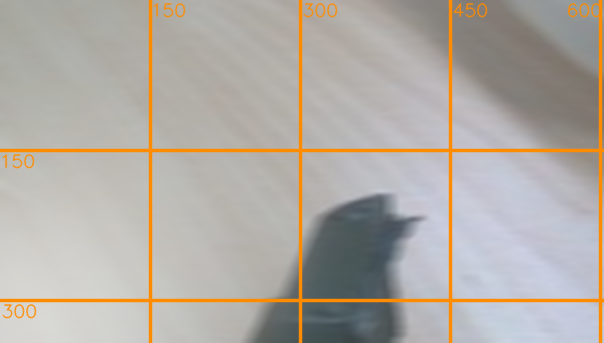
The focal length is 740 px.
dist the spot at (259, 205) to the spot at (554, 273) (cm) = 8.7
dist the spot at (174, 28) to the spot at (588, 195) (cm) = 15.7
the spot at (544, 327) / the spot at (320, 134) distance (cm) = 9.1
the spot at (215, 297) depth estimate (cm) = 20.7
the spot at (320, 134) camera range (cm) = 22.5
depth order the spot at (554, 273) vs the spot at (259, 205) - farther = spot at (259, 205)
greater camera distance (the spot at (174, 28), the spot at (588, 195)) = spot at (174, 28)
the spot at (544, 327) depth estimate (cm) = 16.9
